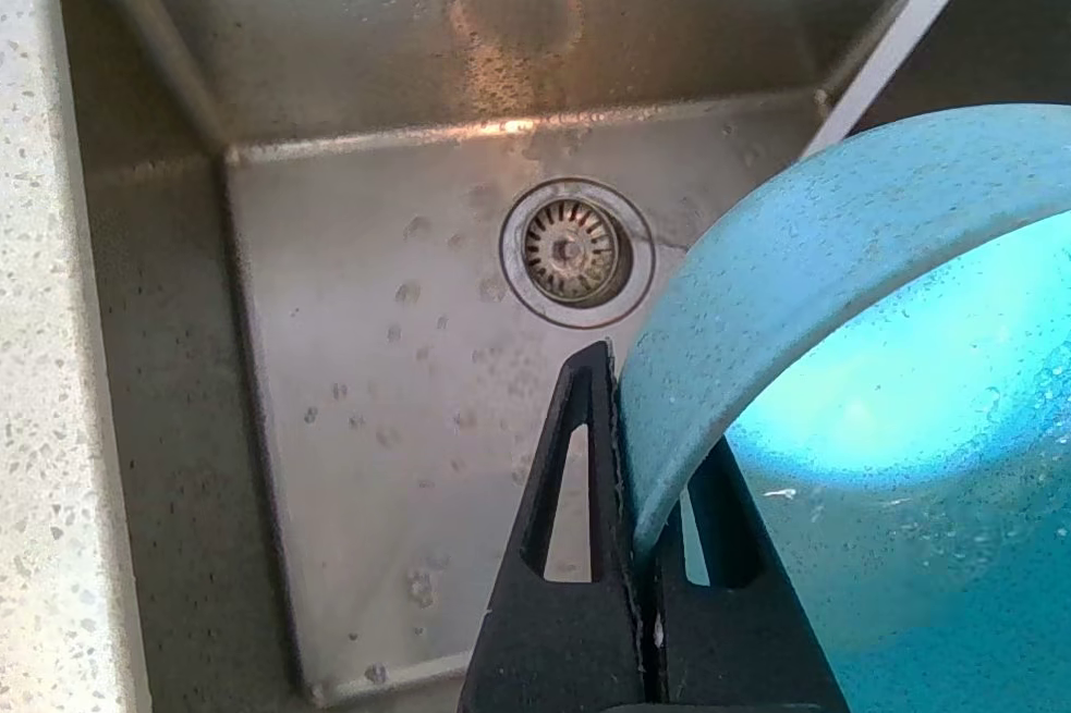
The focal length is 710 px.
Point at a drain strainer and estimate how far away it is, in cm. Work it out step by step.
Pixel: (577, 243)
Endpoints: (501, 254), (653, 254)
Size in pixels = 653 − 501 = 152 px
True size ≈ 11.6 cm
Distance = focal length × true size / size in pixels = 710 × 11.6 / 152 = 54.2 cm
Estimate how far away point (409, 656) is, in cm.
45.8
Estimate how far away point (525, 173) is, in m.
0.541
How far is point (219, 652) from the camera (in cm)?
32.6
